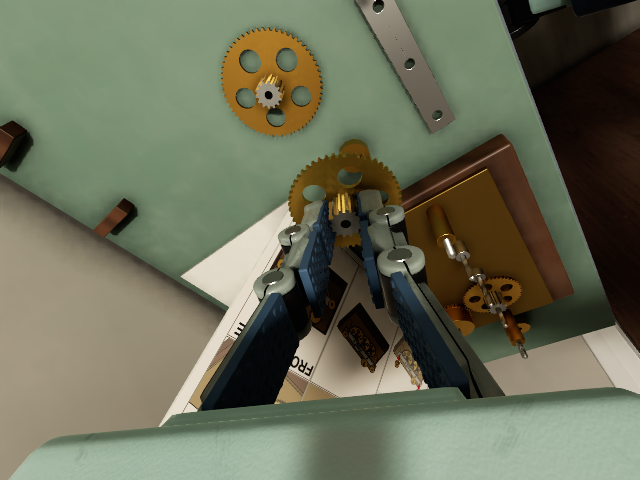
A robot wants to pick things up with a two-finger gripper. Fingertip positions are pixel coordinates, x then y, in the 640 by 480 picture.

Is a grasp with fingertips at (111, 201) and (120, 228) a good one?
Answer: No

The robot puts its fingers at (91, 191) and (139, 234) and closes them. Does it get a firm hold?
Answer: Yes

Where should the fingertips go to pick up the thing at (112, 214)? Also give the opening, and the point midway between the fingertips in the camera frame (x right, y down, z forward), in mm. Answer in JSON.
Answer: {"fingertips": [[99, 204], [132, 225]], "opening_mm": 35, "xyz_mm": [-210, -25, 331]}

